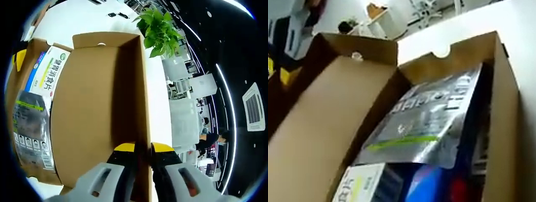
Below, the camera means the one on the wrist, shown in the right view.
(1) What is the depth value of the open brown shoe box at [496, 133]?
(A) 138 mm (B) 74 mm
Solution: (A) 138 mm
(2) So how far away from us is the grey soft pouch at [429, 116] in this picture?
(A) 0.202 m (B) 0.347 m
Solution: (A) 0.202 m
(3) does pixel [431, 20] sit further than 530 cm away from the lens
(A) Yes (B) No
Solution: (B) No
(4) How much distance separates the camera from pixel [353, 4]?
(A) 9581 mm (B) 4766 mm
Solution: (B) 4766 mm
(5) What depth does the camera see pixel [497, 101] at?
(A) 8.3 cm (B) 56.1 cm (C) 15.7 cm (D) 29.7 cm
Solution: (C) 15.7 cm
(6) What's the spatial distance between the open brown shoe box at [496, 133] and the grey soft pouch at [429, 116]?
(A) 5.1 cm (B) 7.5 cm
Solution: (B) 7.5 cm
